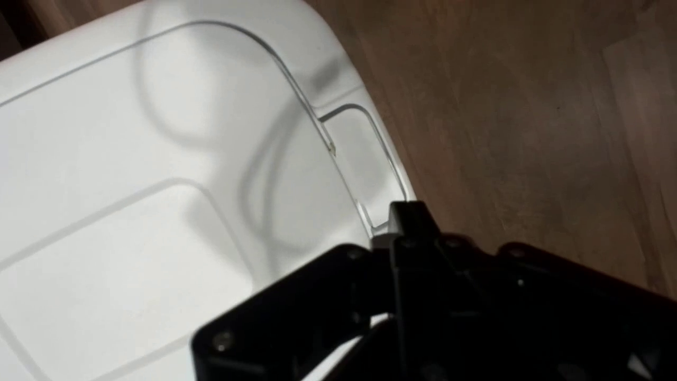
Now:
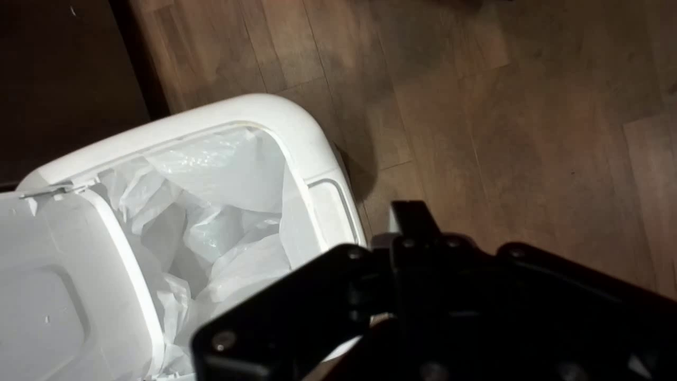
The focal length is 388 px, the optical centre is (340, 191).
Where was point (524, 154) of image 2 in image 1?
[508, 94]
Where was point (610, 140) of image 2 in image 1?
[592, 68]
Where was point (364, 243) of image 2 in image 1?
[413, 194]
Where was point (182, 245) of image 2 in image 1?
hidden
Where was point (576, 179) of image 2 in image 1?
[562, 114]
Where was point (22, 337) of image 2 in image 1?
out of view
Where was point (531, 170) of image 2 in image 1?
[517, 111]
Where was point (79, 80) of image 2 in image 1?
out of view
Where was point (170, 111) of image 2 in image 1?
hidden
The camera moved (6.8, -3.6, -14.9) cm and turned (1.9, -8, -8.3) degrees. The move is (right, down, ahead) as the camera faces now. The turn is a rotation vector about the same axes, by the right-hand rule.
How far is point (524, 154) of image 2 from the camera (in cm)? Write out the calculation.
Same point in image 1: (508, 94)
Lens distortion: small
With the camera's turn undone = (508, 94) rotated by (-1.9, 8, 8.3) degrees = (588, 132)
Shift in x = 588 - 524 = 64 px
Pixels from centre = 588 - 340 = 248 px
Depth = (focal length * move right - pixels from centre * move ahead) / shift = (388 * 6.8 - 248 * (-14.9)) / 64 = (2638.4 - (-3695.2)) / 64 = 6333.6 / 64 = 99.0 cm
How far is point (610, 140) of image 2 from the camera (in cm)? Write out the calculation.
Same point in image 1: (592, 68)
Lens distortion: small
With the camera's turn undone = (592, 68) rotated by (-1.9, 8, 8.3) degrees = (691, 114)
Shift in x = 691 - 610 = 81 px
Pixels from centre = 691 - 340 = 351 px
Depth = (focal length * move right - pixels from centre * move ahead) / shift = (388 * 6.8 - 351 * (-14.9)) / 81 = (2638.4 - (-5229.9)) / 81 = 7868.3 / 81 = 97.1 cm
